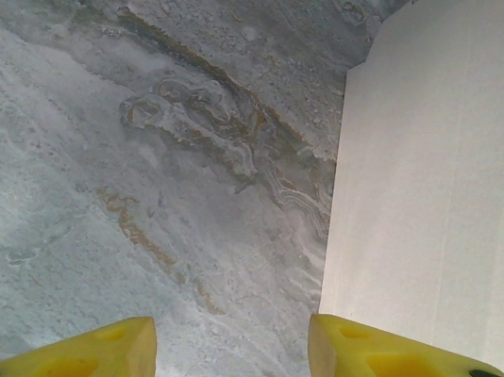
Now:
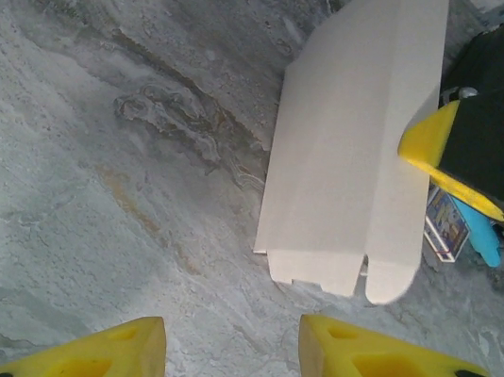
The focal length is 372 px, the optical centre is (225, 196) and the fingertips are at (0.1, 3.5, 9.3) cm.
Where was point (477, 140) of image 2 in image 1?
out of view
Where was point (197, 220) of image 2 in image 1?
[223, 249]
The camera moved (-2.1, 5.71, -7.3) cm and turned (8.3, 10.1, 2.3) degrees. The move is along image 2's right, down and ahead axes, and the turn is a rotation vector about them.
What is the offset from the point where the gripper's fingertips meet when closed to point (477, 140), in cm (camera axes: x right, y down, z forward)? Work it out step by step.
In image 1: out of view, so can't triangulate
Depth by eye ~ 16.6 cm
Right of the camera ~ 11.4 cm
Down from the camera ~ -2.5 cm
Offset = (right, down, depth) - fingertips = (11.4, -2.5, 16.6) - (0.1, 3.5, 9.3) = (11.3, -6.0, 7.3) cm
Between the fingers? no
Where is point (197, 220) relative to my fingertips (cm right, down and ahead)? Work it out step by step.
In image 1: (223, 249)
Lens distortion: small
Without the rotation = (223, 249) rotated by (-8.3, -10.1, -2.3) degrees = (159, 308)
Disparity in y = 308 - 220 = 88 px
Pixels from centre = 308 - 196 = 112 px
Depth = (focal length * move down - pixels from centre * move ahead) / disparity = (372 * 5.71 - 112 * (-7.3)) / 88 = (2124.12 - (-817.6)) / 88 = 2941.72 / 88 = 33.4 cm
Right of the camera = (x - centre x) * depth / focal length = (197 - 225) * 33.4 / 372 = -2.5 cm
Down from the camera = (y - centre y) * depth / focal length = (220 - 196) * 33.4 / 372 = 2.2 cm
Offset = (right, down, depth) - fingertips = (-2.5, 2.2, 33.4) - (0.1, 3.5, 9.3) = (-2.6, -1.3, 24.1) cm
Between the fingers? no
